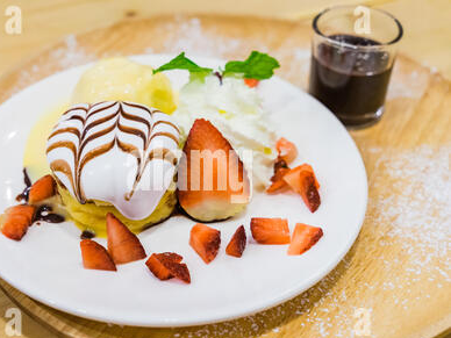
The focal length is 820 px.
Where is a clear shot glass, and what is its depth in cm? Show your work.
Position in the image: (353, 62)
Endpoints: (350, 127), (357, 6)
Size in pixels = √((357 − 350)² + (127 − 6)²) = 121 px
Actual size ≈ 7.7 cm
Distance = focal length × actual size ÷ size in pixels = 820 × 7.7 ÷ 121 = 52.2 cm
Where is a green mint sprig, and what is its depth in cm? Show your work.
Position in the image: (230, 69)
Endpoints: (154, 70), (279, 66)
Size in pixels = √((279 − 154)² + (70 − 66)²) = 125 px
Actual size ≈ 7.2 cm
Distance = focal length × actual size ÷ size in pixels = 820 × 7.2 ÷ 125 = 47.2 cm
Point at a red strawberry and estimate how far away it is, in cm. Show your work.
Position in the image: (210, 175)
Endpoints: (200, 119), (219, 218)
Size in pixels = √((219 − 200)² + (218 − 119)²) = 101 px
Actual size ≈ 5.3 cm
Distance = focal length × actual size ÷ size in pixels = 820 × 5.3 ÷ 101 = 43.0 cm
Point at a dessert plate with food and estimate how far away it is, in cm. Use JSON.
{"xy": [160, 191], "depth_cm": 42.5}
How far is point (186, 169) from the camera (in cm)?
43.4
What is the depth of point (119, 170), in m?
0.417
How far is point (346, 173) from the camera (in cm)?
45.6
